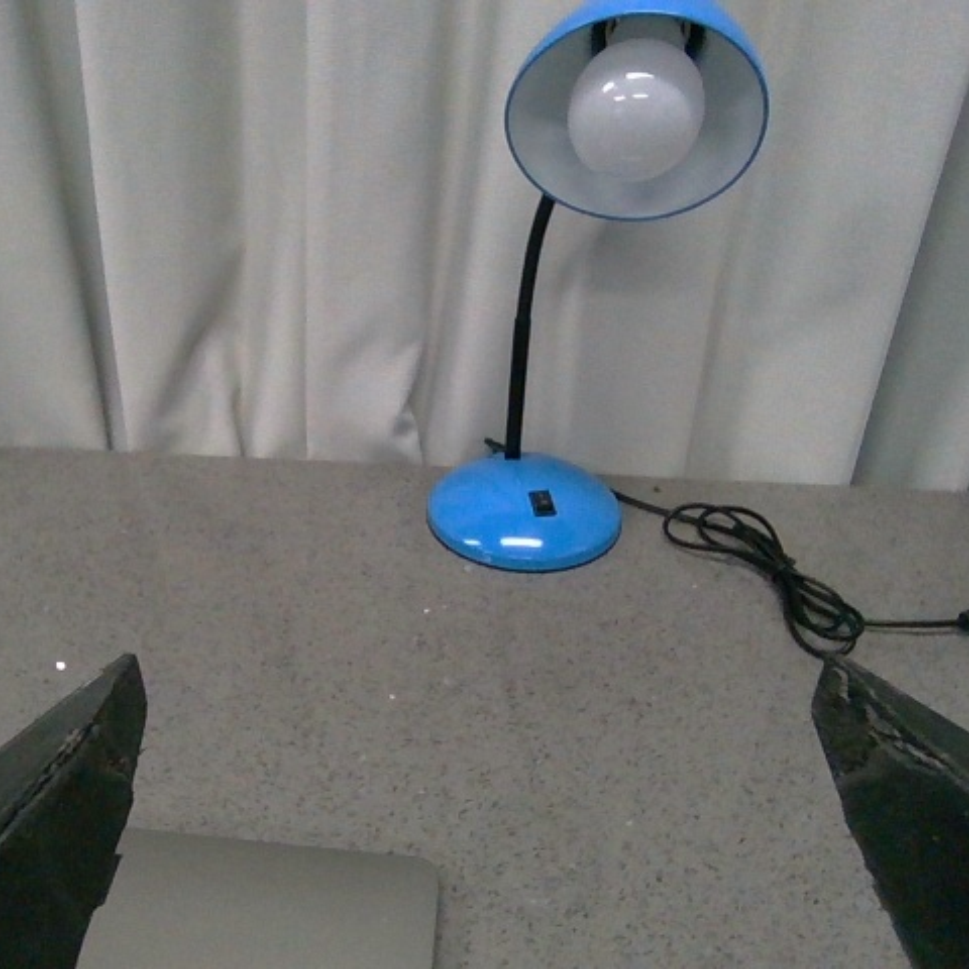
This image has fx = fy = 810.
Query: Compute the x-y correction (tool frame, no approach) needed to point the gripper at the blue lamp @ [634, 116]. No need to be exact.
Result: 4 inches to the right; 2 inches up
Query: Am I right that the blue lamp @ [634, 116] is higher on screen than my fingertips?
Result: yes
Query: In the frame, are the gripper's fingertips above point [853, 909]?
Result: yes
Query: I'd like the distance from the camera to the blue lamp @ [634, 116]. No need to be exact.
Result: 14 inches
